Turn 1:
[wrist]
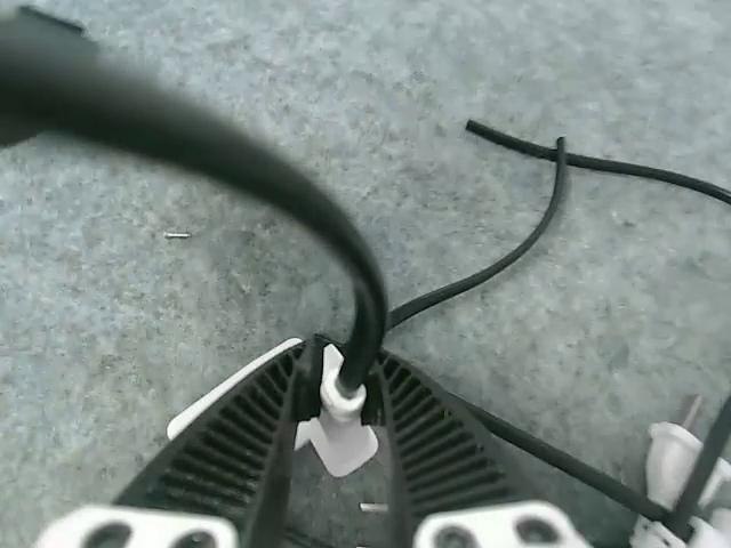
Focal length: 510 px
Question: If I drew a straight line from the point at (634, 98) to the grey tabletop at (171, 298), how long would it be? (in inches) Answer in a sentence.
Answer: A string stretched from the point at (634, 98) to the grey tabletop at (171, 298) would measure 8.2 inches.

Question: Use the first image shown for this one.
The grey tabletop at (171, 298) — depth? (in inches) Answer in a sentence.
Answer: As far as I can tell, the grey tabletop at (171, 298) is 7.4 inches from the camera.

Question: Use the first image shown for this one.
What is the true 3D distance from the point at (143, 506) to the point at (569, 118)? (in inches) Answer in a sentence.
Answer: Taking depth into account, the point at (143, 506) and the point at (569, 118) are 8.3 inches apart.

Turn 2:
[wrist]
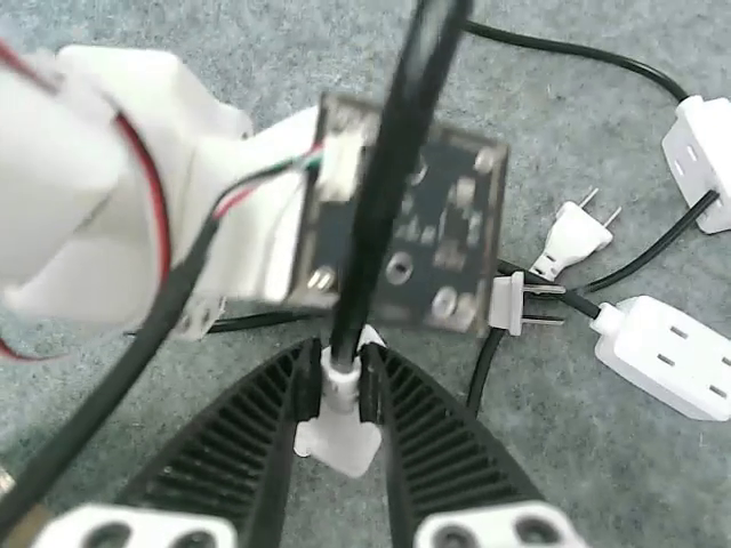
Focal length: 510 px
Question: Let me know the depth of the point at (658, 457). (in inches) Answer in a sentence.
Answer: Along the camera's viewing axis, the point at (658, 457) is 8.0 inches out.

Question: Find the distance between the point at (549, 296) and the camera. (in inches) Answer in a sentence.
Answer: Relative to the camera, the point at (549, 296) sits at a depth of 8.4 inches.

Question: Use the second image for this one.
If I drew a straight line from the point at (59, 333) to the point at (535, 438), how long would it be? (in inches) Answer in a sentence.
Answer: The actual distance between the point at (59, 333) and the point at (535, 438) is close to 7.7 inches.

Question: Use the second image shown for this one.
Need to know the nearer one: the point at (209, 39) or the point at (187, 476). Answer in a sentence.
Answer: Of the point at (209, 39) and the point at (187, 476), nearest the camera position is the point at (187, 476).

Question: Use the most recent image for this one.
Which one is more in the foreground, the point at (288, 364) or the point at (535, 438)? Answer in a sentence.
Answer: In the depth comparison of the point at (288, 364) and the point at (535, 438), the closer one is the point at (288, 364).

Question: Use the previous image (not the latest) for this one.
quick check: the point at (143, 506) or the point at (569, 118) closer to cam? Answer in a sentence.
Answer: Of the point at (569, 118) and the point at (143, 506), the one nearer the lens is the point at (143, 506).

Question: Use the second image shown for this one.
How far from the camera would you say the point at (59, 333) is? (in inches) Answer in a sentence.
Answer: Along the camera's viewing axis, the point at (59, 333) is 8.2 inches out.

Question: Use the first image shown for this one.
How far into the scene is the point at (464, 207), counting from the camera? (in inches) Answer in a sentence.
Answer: The point at (464, 207) appears at a camera distance of 8.0 inches.

